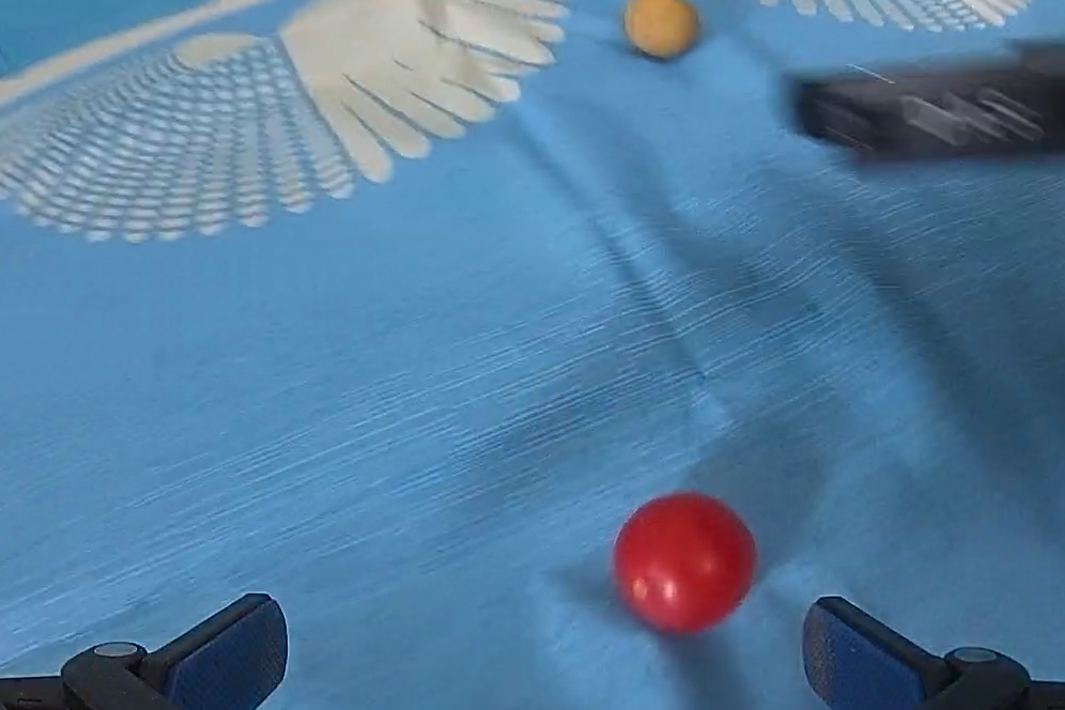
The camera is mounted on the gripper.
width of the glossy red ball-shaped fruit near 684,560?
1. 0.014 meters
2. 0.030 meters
2. 0.030 meters
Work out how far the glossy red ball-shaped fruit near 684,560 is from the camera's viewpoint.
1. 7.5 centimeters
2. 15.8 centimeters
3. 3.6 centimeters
2. 15.8 centimeters
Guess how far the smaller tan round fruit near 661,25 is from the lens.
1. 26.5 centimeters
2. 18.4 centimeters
1. 26.5 centimeters
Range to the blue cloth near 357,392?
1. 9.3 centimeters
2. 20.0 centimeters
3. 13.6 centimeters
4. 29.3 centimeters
2. 20.0 centimeters
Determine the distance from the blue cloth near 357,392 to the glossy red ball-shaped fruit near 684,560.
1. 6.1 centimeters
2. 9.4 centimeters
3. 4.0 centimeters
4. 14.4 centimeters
2. 9.4 centimeters
